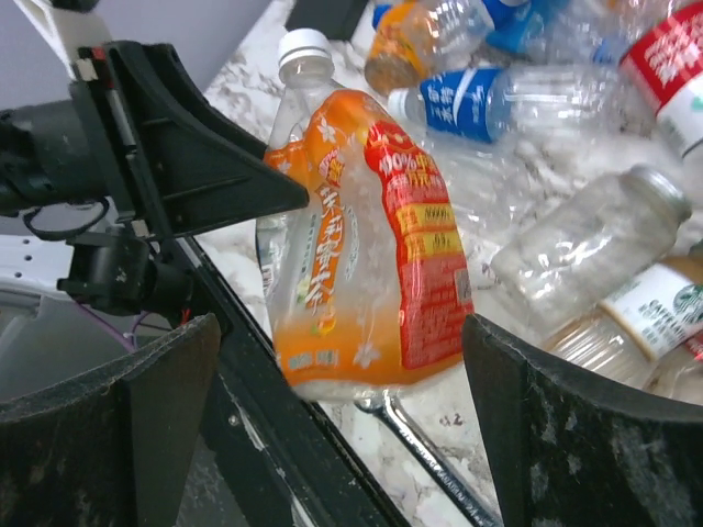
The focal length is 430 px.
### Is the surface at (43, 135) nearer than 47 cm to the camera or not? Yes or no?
yes

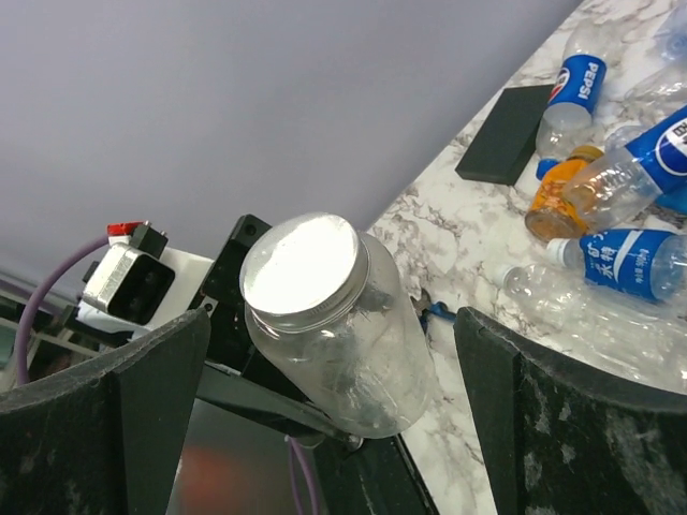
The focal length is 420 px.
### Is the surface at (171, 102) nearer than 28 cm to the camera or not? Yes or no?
no

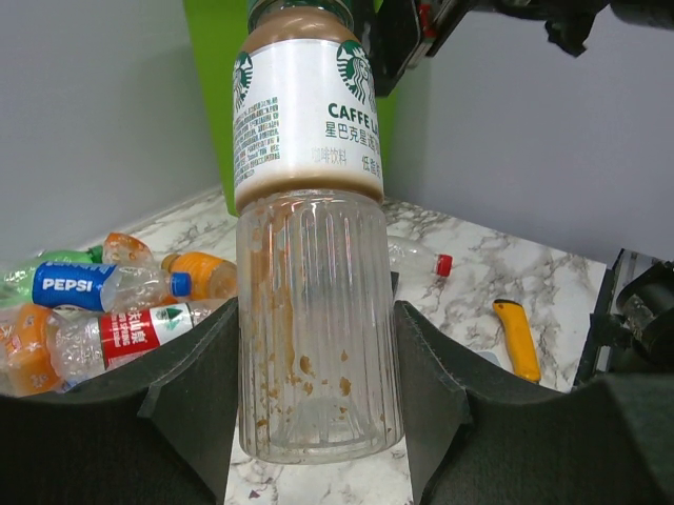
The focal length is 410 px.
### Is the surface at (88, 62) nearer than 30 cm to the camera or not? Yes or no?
no

